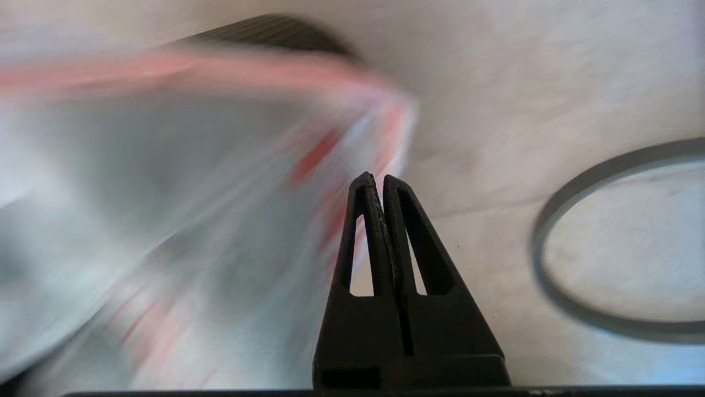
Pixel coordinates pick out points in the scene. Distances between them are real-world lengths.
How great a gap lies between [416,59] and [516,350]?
0.437 metres

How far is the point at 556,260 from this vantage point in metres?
0.394

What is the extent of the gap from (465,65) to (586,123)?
11.4 cm

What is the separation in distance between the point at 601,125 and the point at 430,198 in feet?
0.556

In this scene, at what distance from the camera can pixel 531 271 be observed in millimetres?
413

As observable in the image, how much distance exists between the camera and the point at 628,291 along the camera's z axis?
391mm

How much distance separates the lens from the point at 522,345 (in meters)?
0.502

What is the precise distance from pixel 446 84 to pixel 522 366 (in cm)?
45.1

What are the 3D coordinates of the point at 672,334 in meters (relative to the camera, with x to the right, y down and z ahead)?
(0.367, 0.155, 0.401)

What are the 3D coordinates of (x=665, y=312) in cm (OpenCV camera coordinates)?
(35.2, 12.7, 39.3)

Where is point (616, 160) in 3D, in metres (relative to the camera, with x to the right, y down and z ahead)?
(0.232, -0.035, 0.308)

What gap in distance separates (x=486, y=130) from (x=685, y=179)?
0.171 meters

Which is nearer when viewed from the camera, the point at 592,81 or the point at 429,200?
the point at 592,81

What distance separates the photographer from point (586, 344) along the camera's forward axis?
46.3cm

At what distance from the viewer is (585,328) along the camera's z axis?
447 mm

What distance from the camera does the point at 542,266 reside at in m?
0.401

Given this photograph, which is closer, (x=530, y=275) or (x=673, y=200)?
(x=673, y=200)

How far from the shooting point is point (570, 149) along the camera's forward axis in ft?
1.031

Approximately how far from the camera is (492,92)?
0.306 meters

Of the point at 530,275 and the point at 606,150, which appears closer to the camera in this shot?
the point at 606,150

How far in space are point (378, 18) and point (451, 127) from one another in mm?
118
